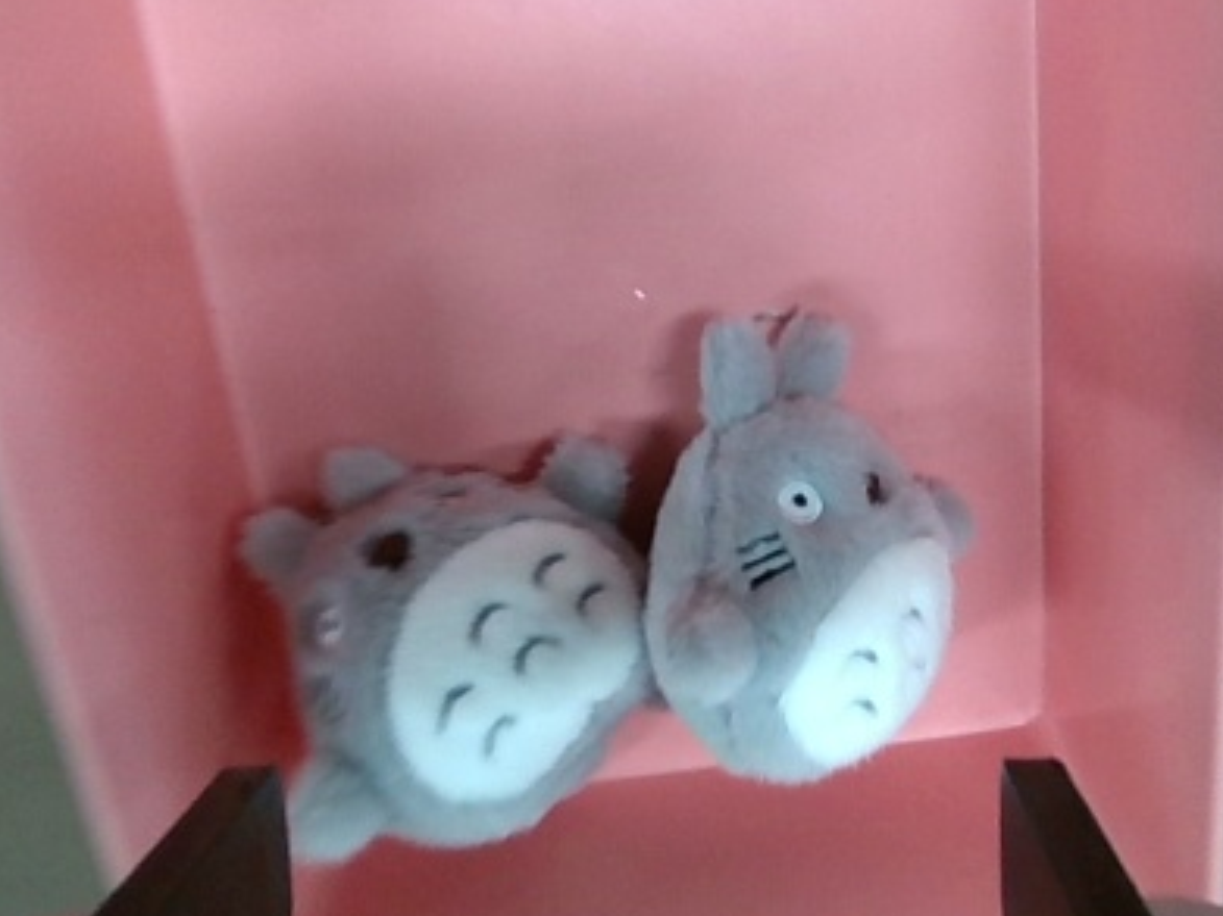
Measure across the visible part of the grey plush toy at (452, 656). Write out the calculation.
Physical size: about 9.3 cm
Endpoints: (430, 469), (474, 842)
Size in pixels = sqrt((474 - 430)^2 + (842 - 469)^2) = 376 px
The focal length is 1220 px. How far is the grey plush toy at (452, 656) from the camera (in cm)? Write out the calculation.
Distance = focal length * physical size / size in pixels = 1220 * 9.3 / 376 = 30.2 cm
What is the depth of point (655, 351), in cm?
32.6
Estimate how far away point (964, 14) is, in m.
0.300
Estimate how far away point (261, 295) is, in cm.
31.4
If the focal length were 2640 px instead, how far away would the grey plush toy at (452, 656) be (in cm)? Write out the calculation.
Distance = focal length * physical size / size in pixels = 2640 * 9.3 / 376 = 65.3 cm
